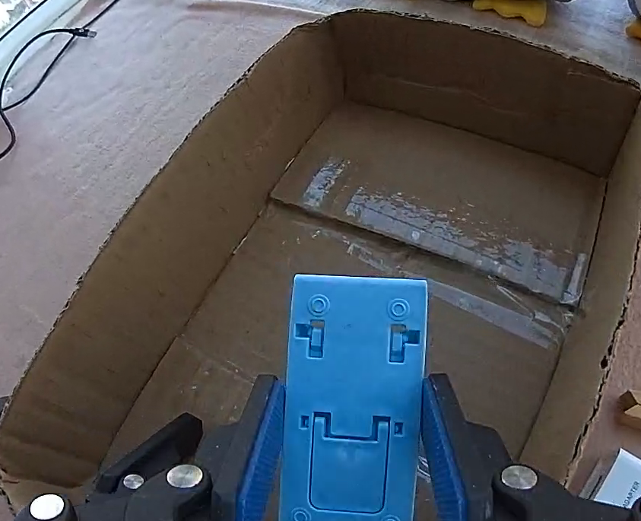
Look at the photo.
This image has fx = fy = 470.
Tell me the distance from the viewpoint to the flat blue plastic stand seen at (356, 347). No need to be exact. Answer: 12 centimetres
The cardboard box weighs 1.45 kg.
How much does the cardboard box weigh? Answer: 1.45 kg
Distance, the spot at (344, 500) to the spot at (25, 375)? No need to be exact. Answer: 12 centimetres
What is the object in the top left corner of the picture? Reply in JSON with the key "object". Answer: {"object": "black cable"}
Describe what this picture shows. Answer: A dark gripper with blue pads holds a flat blue plastic piece over an open, empty cardboard box with strips of tape on its bottom.
